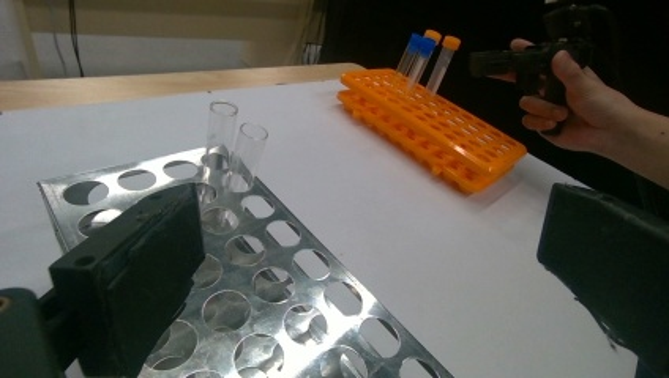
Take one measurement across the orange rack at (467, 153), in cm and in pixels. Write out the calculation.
Real size ≈ 24.0 cm
Edge pixels: (341, 77), (502, 174)
Apparent size = sqrt((502 - 341)^2 + (174 - 77)^2) = 188 px
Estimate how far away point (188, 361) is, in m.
0.121
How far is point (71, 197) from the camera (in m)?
0.164
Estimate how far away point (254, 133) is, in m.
0.184
